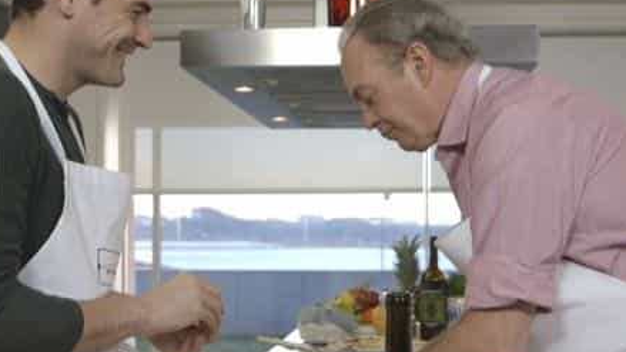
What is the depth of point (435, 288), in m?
3.02
